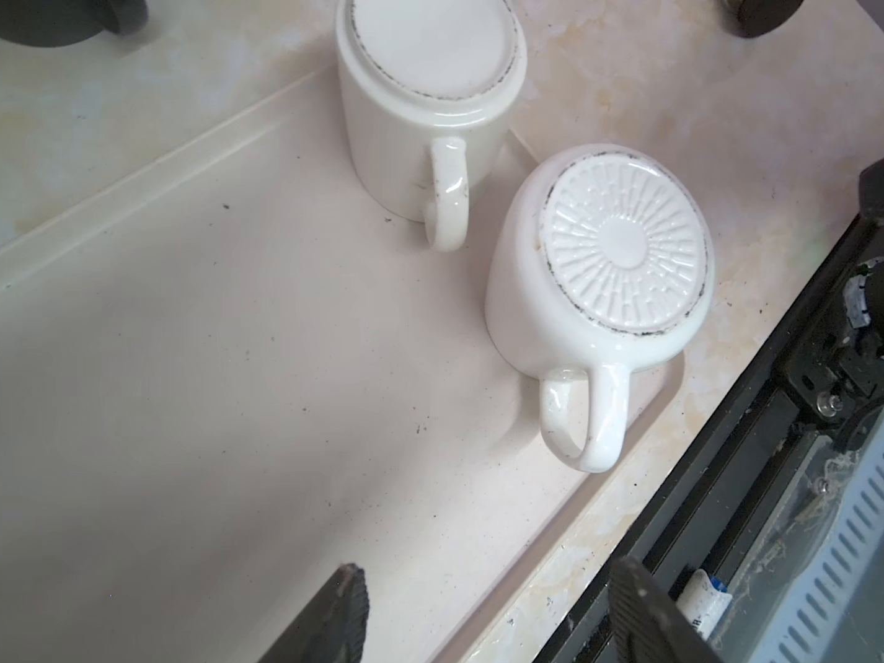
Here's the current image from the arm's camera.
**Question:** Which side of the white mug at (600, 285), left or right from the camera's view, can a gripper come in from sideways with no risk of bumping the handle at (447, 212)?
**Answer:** right

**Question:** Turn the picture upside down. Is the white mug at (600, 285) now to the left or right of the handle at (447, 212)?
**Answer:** left

